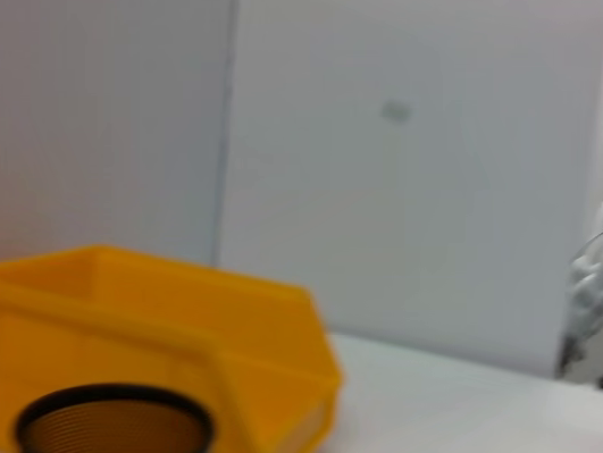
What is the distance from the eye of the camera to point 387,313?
2.591 feet

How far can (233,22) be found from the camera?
2.599 feet

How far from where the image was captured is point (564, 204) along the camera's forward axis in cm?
72.7

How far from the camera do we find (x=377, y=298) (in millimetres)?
790

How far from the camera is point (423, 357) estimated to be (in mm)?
744

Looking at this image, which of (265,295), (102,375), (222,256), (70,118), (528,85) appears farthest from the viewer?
(222,256)

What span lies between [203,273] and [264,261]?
30.9 centimetres

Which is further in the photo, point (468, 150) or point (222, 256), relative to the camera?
point (222, 256)

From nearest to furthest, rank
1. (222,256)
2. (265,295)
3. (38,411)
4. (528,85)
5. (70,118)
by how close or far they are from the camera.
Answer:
(38,411) → (265,295) → (70,118) → (528,85) → (222,256)

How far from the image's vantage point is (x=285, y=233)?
2.655ft

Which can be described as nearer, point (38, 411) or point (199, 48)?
point (38, 411)

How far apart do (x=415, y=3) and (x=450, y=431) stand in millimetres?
442

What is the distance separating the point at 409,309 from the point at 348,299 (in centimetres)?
7.1

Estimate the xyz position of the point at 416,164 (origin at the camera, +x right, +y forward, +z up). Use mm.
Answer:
(126, 761, 69)

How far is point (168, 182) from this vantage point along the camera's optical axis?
27.88 inches

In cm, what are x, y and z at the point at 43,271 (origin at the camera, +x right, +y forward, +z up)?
(-18.1, 48.9, -3.2)

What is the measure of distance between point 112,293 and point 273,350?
138mm

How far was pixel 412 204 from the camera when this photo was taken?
2.517 ft

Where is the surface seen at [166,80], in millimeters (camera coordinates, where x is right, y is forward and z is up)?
(-131, 680, 142)

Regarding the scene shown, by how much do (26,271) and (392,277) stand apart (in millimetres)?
425

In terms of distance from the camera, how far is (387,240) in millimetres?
779

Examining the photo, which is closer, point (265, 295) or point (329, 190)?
point (265, 295)

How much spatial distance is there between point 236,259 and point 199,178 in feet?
0.377
